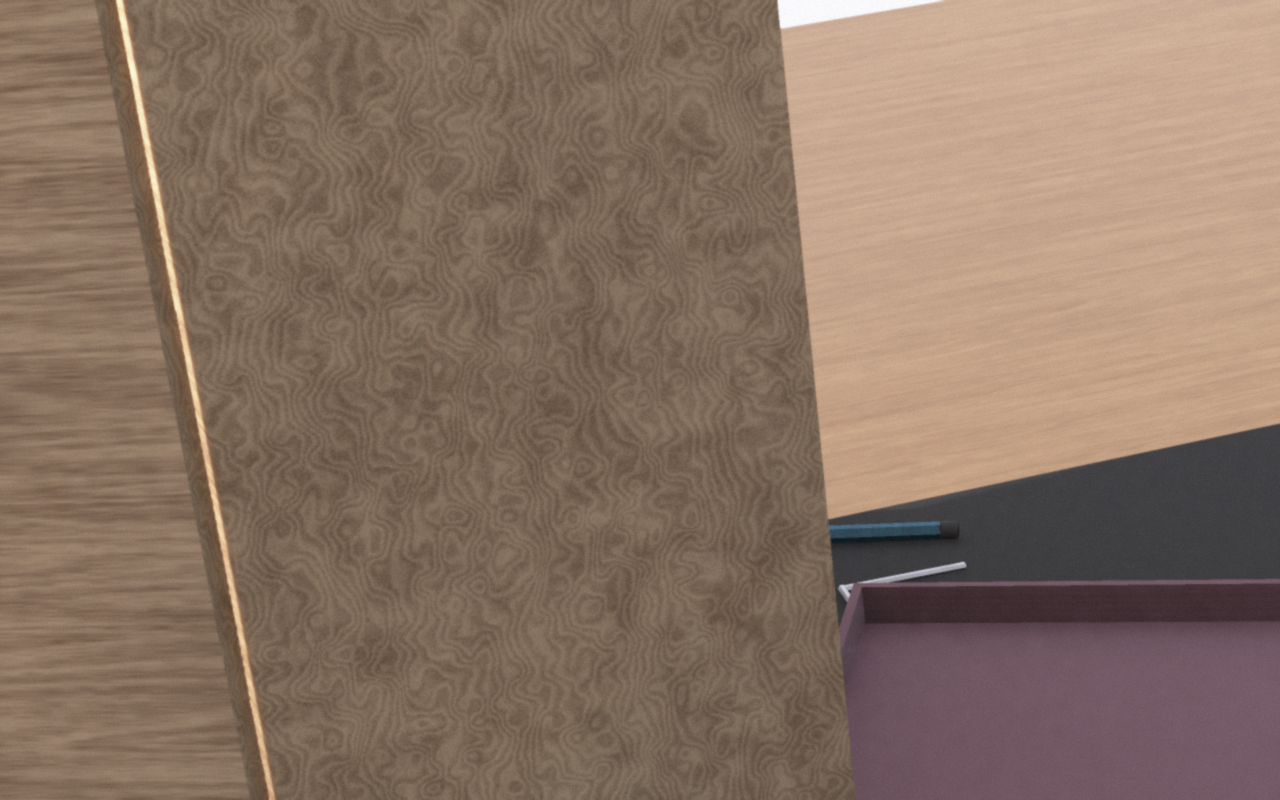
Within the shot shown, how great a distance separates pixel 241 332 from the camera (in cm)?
72.3

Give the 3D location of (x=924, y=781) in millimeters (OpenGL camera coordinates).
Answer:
(117, -157, -1028)

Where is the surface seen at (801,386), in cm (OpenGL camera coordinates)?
(5.2, 0.4, -79.5)

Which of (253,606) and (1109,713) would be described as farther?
(1109,713)

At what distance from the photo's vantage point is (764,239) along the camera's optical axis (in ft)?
2.543

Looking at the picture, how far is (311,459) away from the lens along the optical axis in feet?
2.435

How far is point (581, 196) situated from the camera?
749 mm

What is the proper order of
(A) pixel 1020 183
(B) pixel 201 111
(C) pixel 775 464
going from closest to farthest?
(B) pixel 201 111 < (C) pixel 775 464 < (A) pixel 1020 183

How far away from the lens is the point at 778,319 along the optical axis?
78.5 centimetres

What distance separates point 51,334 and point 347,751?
0.161m

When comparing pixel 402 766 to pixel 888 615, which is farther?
pixel 888 615

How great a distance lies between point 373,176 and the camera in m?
0.723

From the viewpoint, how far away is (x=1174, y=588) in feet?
3.704

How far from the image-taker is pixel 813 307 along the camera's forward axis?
12.734 ft

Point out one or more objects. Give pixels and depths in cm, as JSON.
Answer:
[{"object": "hex key", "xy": [907, 577], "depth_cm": 121.3}]

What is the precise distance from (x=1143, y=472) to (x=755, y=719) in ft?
1.747

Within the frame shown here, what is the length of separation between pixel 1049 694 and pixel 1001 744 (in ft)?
0.156

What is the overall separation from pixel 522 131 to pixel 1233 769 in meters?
0.449
